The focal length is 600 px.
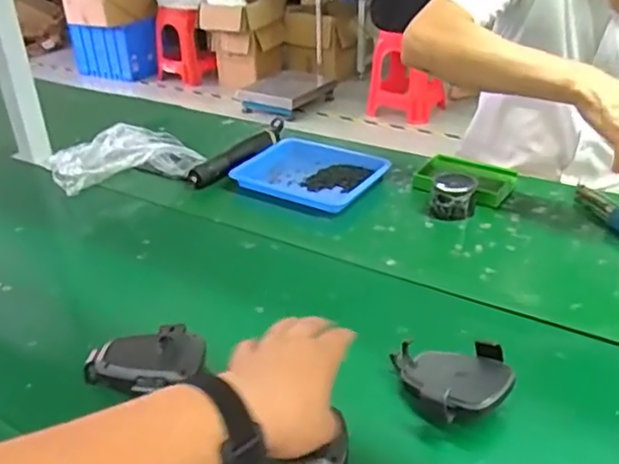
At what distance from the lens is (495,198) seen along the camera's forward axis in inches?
34.64

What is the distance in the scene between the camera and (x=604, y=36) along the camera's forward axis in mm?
932

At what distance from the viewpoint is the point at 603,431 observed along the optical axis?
21.17 inches

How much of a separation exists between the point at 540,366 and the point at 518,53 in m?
0.410

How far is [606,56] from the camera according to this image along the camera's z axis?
94.4 cm

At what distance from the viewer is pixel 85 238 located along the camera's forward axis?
107.7cm

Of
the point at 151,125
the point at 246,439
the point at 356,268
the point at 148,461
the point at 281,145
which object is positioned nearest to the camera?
the point at 148,461

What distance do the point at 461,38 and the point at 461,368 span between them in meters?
0.472

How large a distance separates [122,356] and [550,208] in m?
0.619

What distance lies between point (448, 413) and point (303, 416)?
0.177m

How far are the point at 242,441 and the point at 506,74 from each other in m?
0.631

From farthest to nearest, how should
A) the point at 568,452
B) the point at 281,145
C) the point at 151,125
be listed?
the point at 151,125, the point at 281,145, the point at 568,452

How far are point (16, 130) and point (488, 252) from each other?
0.890 metres

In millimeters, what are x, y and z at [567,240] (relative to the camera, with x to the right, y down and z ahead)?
(345, 11, 797)

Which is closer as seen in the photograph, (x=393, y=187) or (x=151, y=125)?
(x=393, y=187)

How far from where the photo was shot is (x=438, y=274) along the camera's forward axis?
751 millimetres

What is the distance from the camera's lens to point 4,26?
103.2cm

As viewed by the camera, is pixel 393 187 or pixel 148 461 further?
pixel 393 187

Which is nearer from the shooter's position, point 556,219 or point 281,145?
point 556,219

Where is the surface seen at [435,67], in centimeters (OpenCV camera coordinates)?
(17.7, -23.1, 84.1)

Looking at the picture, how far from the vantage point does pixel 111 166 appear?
40.62 inches

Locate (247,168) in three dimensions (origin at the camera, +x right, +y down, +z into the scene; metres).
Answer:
(-0.105, -0.108, 1.018)

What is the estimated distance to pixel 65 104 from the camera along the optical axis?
1.155 meters
